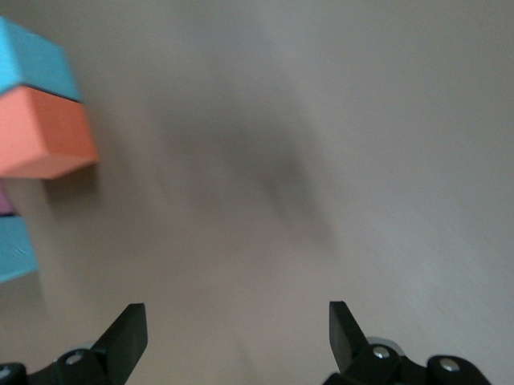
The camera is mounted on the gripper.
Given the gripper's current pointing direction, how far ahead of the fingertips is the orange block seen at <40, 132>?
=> 4.3 in
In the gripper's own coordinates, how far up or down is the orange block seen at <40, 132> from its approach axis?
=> 3.9 in up
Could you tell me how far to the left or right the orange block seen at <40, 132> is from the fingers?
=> 6.8 in to the left
